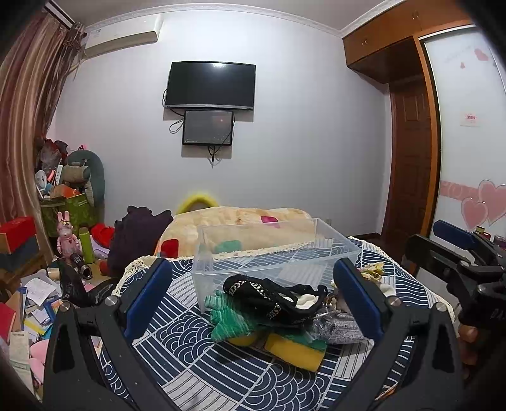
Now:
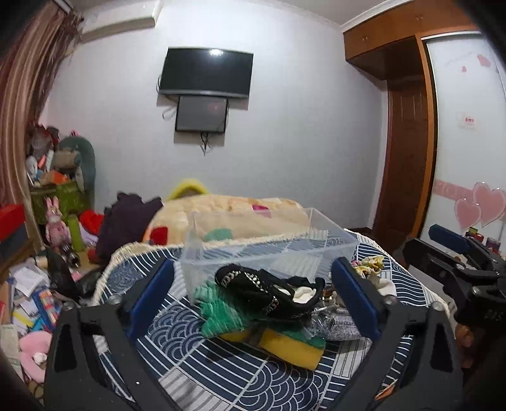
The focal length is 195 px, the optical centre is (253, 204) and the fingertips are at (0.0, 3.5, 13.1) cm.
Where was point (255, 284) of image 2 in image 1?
[259, 292]
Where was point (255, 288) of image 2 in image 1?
[259, 295]
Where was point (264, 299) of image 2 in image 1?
[268, 306]
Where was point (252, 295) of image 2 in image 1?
[256, 302]
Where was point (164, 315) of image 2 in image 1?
[176, 322]
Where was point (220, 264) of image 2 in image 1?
[229, 274]
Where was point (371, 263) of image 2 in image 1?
[371, 270]
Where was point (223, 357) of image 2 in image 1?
[231, 360]
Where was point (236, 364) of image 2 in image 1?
[243, 366]
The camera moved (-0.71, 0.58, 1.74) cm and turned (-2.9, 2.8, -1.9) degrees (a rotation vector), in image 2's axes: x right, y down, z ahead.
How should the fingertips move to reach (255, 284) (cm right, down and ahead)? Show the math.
Match in image 1: (259, 292)
Lens distortion: small
Corrected for the turn = (259, 292) rotated by (2.9, -2.8, 1.9) degrees = (247, 280)
Parallax in x = 247 - 255 = -8 px, too small to triangulate
Depth by eye ~ 16.7 cm
Right of the camera ~ 0.2 cm
Down from the camera ~ 7.3 cm
From the fingertips = (right, down, depth) - fingertips = (0.2, 7.3, 16.7) - (0.0, 3.5, 13.1) = (0.2, 3.8, 3.6) cm
Between the fingers? no
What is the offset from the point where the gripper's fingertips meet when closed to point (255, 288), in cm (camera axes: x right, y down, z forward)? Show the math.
Match in image 1: (259, 295)
Lens distortion: small
Corrected for the turn = (259, 295) rotated by (2.9, -2.8, 1.9) degrees = (247, 283)
Parallax in x = 247 - 255 = -8 px, too small to triangulate
Depth by eye ~ 16.6 cm
Right of the camera ~ 0.2 cm
Down from the camera ~ 7.6 cm
From the fingertips = (right, down, depth) - fingertips = (0.2, 7.6, 16.6) - (0.0, 3.5, 13.1) = (0.2, 4.1, 3.5) cm
Between the fingers? no
